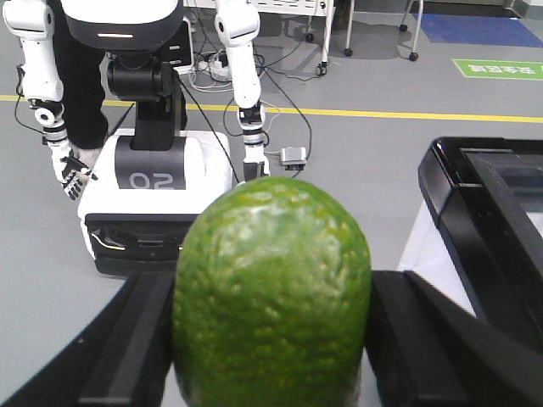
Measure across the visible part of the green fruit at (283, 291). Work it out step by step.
True size ≈ 4.9 cm
Opposite edges: (174, 291), (370, 291)
Size in the image = 370 - 174 = 196 px
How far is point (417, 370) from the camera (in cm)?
7.9
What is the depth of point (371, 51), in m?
3.009
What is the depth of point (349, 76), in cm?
269.6
